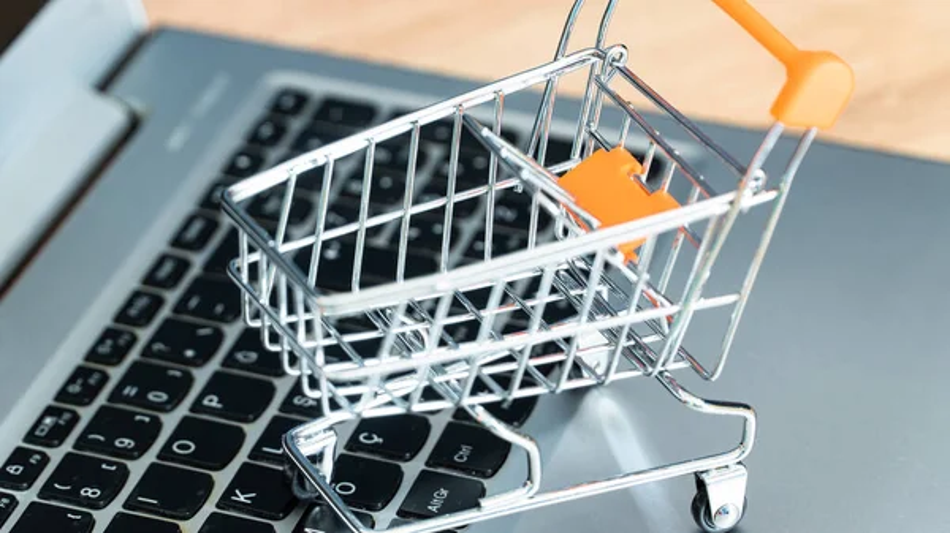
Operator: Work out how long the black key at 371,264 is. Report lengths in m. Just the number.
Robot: 0.038
